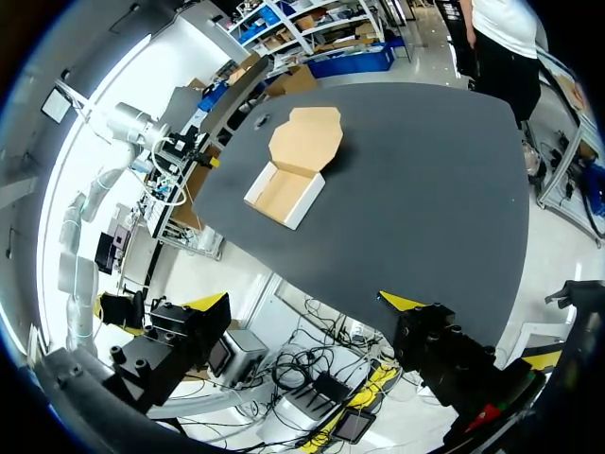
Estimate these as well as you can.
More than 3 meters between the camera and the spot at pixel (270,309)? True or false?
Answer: false
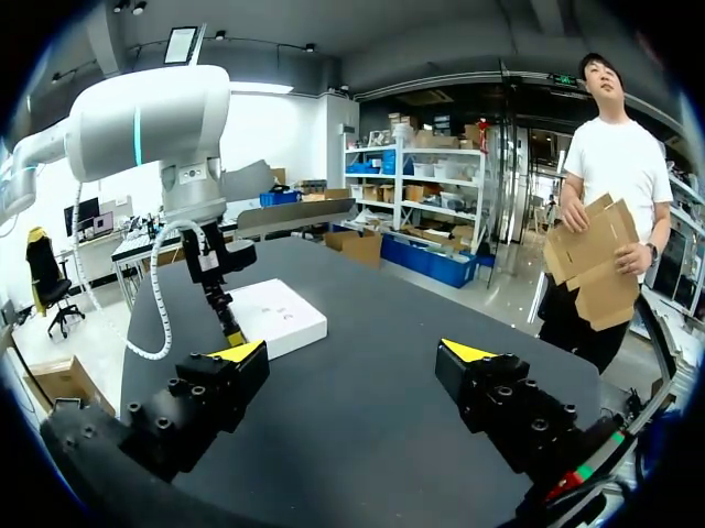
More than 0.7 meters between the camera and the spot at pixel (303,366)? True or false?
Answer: false
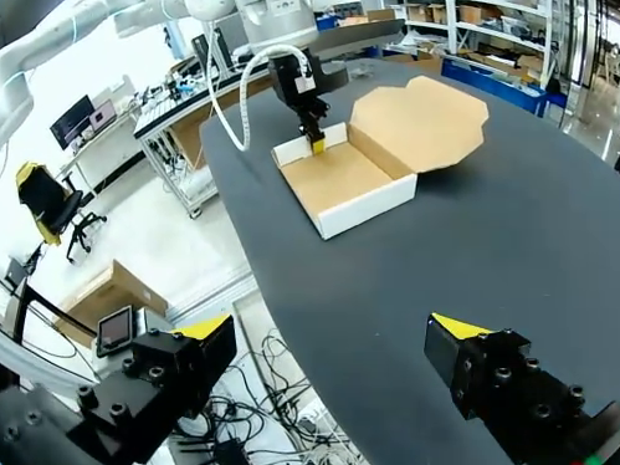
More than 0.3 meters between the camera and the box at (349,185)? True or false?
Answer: true
